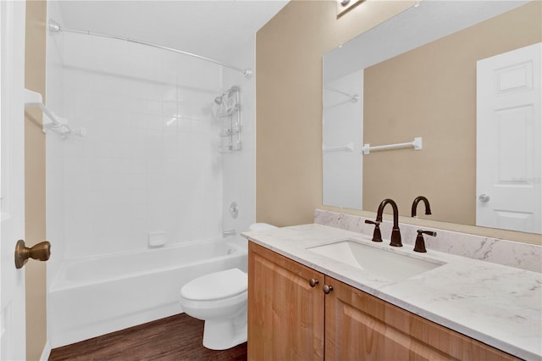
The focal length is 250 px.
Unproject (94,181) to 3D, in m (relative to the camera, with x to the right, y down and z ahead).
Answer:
(-1.65, 0.01, 2.36)

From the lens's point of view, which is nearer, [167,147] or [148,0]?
[148,0]

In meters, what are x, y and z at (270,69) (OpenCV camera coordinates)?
(0.00, -0.92, 2.09)

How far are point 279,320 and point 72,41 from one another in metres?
2.86

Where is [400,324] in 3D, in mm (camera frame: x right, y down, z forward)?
(331, 370, 646)

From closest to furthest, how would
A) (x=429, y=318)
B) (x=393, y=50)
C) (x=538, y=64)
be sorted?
(x=429, y=318) → (x=538, y=64) → (x=393, y=50)

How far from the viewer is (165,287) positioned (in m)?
2.03

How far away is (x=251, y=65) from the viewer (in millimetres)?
2357

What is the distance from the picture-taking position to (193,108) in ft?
9.32

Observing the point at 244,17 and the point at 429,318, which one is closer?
the point at 429,318

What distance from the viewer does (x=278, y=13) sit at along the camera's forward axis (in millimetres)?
1995

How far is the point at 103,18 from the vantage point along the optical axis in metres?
2.07

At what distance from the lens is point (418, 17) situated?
1179mm

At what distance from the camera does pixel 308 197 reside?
5.75ft

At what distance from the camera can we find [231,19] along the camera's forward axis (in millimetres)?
2094

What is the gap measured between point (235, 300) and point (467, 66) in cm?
168

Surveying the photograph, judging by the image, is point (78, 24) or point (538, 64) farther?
point (78, 24)

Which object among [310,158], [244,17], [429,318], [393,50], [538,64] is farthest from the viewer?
[244,17]

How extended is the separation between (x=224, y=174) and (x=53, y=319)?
6.09 ft

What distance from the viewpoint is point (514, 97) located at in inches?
35.5

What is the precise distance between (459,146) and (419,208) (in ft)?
1.03

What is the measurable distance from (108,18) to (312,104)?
184cm

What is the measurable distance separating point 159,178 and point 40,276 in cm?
138
